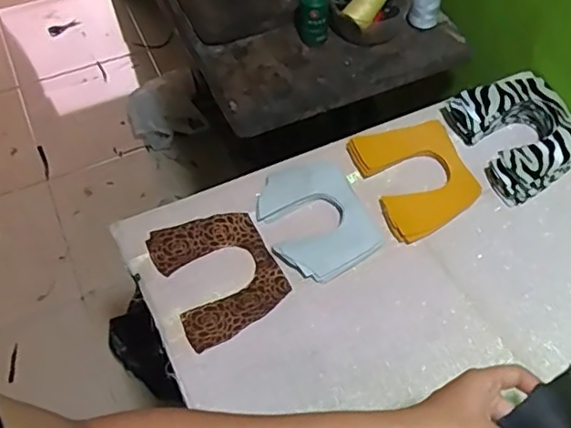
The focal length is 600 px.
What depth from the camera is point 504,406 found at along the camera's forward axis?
0.414m

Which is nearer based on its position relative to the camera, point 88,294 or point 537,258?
point 537,258

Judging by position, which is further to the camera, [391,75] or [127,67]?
[127,67]

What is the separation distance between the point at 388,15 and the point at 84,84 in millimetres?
1434

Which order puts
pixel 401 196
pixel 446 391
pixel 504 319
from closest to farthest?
pixel 446 391, pixel 504 319, pixel 401 196

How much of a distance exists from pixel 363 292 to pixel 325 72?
0.375 m

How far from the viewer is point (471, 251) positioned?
0.691m

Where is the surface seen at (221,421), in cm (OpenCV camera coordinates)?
(-4.1, 13.7, 39.7)

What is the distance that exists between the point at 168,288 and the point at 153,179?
1.113 meters

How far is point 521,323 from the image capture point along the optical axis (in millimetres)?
643

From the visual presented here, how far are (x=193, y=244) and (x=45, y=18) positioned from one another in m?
1.913

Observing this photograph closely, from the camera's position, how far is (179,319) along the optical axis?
665mm

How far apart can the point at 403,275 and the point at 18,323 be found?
1.226 m

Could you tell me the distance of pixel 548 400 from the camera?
1.331 feet

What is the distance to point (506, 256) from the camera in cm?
68.7

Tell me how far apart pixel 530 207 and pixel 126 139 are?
4.510 ft

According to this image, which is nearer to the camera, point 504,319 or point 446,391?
point 446,391

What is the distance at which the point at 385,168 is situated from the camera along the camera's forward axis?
0.760 metres

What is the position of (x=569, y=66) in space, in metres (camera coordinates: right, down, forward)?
(0.383, -0.198, 0.774)

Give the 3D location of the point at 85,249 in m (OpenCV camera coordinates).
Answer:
(-0.527, 0.097, 1.648)

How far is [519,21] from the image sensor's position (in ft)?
2.720

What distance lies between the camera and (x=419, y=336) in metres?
0.643

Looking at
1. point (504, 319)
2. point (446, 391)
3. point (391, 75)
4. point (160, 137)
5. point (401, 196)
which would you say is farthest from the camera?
point (160, 137)
